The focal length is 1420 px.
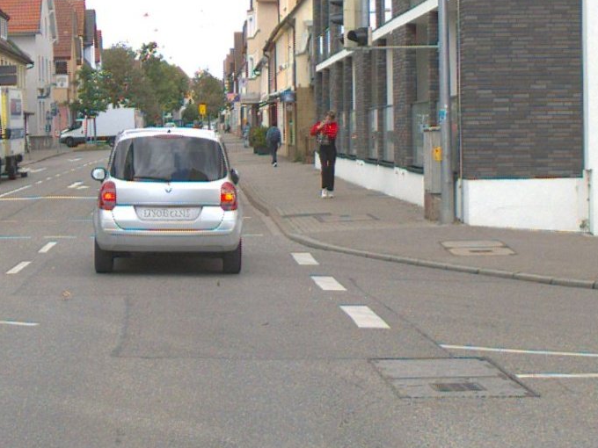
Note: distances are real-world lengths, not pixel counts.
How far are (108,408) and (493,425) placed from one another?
2063 millimetres

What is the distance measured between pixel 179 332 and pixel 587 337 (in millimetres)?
3062

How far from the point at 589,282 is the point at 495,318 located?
4106mm

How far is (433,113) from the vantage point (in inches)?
974

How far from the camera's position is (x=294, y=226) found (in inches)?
866

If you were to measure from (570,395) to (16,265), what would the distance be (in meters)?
9.40

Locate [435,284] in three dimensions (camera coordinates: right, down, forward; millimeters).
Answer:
(1433, 600, 15159)

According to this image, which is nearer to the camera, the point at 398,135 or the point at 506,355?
the point at 506,355

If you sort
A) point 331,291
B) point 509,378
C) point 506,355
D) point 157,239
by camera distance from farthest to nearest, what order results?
point 157,239, point 331,291, point 506,355, point 509,378

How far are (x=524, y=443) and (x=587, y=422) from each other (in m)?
0.60

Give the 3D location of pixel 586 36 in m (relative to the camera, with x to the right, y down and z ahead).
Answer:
(4.24, -2.66, 21.26)

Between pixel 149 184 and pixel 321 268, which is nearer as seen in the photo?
pixel 149 184

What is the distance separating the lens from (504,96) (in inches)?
835

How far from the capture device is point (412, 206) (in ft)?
84.2

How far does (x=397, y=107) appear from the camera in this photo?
29.2m

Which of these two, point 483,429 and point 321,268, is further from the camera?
point 321,268

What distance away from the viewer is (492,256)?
1763 cm

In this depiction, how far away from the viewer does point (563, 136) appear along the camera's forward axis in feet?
69.8

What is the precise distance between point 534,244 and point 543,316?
21.6ft

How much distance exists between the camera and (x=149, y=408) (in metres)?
7.91

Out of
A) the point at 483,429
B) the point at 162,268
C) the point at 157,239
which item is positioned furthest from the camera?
the point at 162,268

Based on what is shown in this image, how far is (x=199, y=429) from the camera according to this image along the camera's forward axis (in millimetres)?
7301

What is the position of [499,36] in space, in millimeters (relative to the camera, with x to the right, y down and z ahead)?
(2948, -2646, 21167)
